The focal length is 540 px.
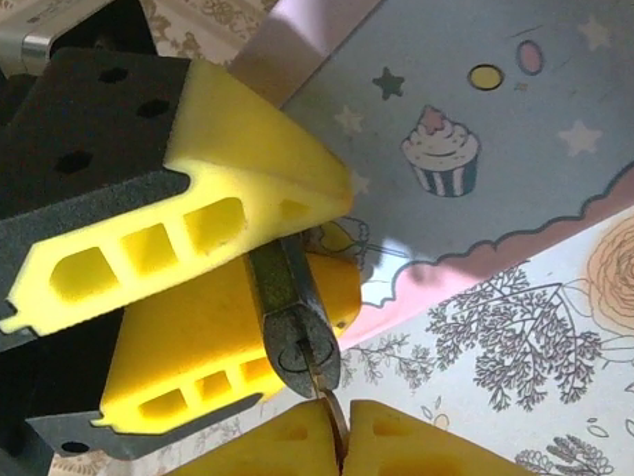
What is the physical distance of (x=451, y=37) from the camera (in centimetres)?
9.6

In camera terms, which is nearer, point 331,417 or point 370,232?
point 331,417

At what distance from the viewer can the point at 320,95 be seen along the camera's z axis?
0.114 m

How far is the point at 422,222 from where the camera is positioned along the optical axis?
121mm

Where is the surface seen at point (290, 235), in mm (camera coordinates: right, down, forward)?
(-5, -1, 106)

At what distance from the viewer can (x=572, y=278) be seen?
0.583 ft

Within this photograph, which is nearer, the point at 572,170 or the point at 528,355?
the point at 572,170

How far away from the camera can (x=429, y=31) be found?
0.097 m

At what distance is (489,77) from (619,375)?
10.3cm

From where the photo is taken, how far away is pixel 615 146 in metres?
0.094

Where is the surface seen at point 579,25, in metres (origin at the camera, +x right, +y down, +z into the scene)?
(0.045, -0.037, 0.090)

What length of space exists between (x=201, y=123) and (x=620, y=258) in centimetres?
13.8

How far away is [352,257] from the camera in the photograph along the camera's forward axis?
13.5 centimetres

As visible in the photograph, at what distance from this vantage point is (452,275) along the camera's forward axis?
0.122 metres

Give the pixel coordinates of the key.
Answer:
[331, 398]

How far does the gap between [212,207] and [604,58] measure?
0.074m

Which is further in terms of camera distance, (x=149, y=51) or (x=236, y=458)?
(x=149, y=51)
